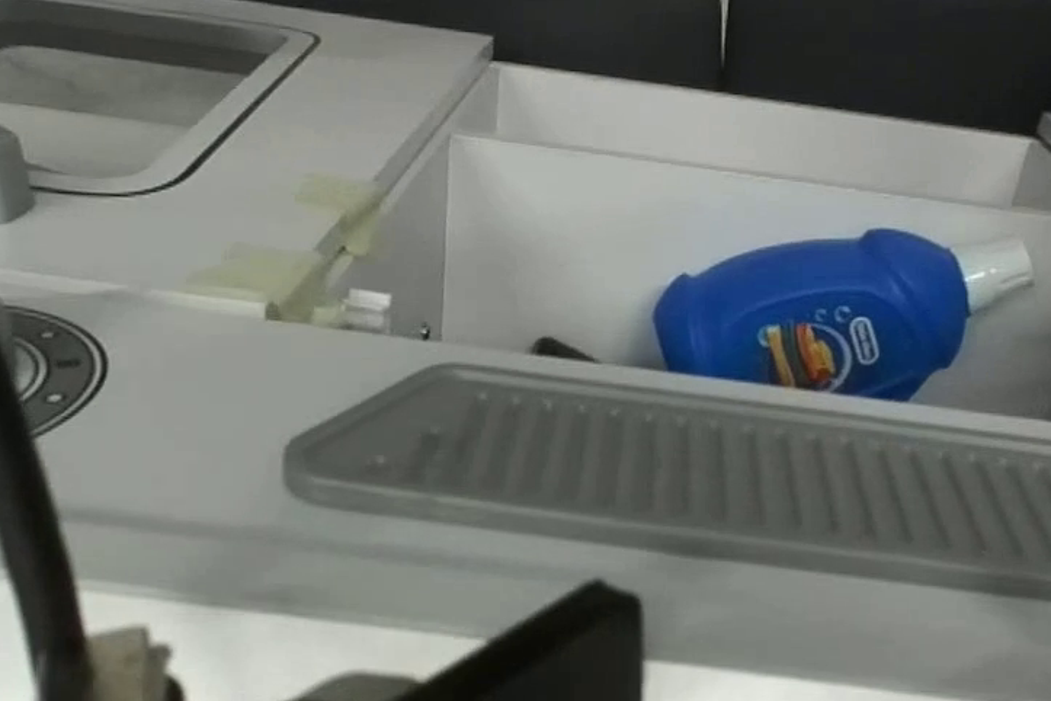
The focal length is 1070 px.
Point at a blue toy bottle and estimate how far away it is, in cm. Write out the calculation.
Pixel: (820, 316)
Endpoints: (664, 294), (965, 321)
Size in the image = √((965 − 664)² + (321 − 294)²) = 302 px
Physical size ≈ 10.4 cm
Distance = focal length × physical size / size in the image = 1070 × 10.4 / 302 = 36.8 cm
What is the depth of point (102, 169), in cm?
28.3
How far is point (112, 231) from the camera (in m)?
0.237
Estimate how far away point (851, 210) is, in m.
0.385
